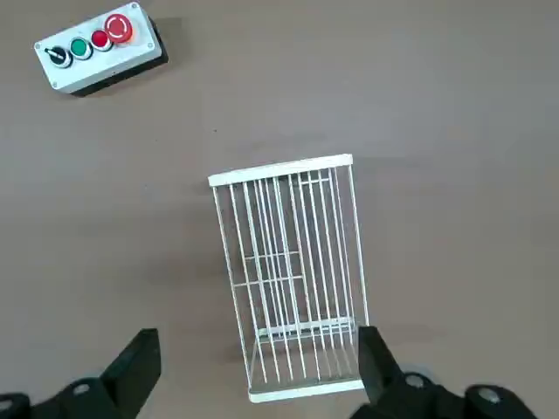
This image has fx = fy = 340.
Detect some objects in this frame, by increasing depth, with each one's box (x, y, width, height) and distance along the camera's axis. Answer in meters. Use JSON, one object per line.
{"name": "push button control box", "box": [34, 2, 134, 94], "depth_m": 0.492}
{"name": "white wire rack", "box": [209, 155, 160, 247], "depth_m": 0.598}

